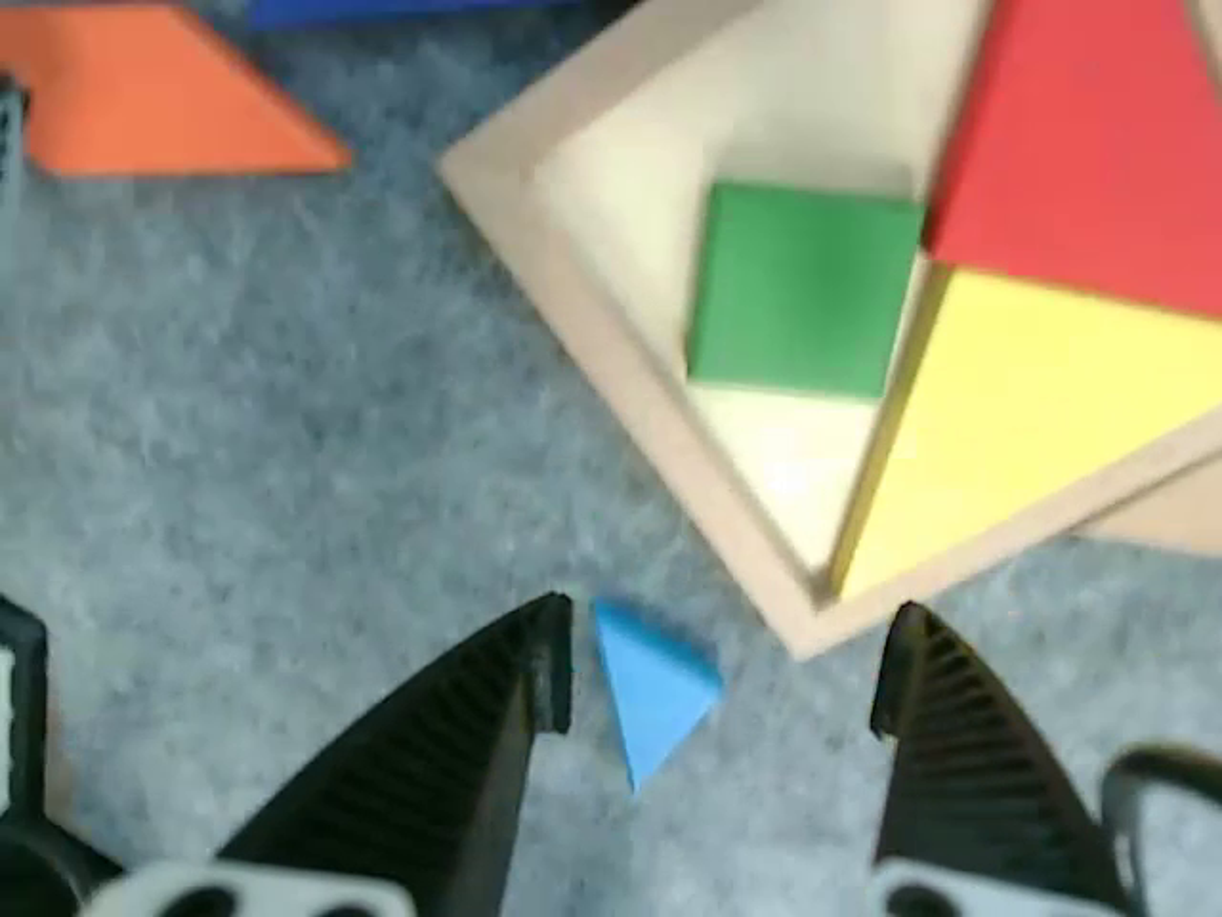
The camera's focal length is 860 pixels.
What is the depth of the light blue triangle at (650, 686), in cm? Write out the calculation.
True size ≈ 2.3 cm
Edges: (614, 695), (716, 672)
Size in pixels = √((716 − 614)² + (695 − 672)²) = 105 px
Depth = focal length × true size / size in pixels = 860 × 2.3 / 105 = 18.8 cm
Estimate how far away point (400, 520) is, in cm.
17.7
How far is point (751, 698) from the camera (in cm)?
19.6
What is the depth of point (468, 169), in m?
0.14
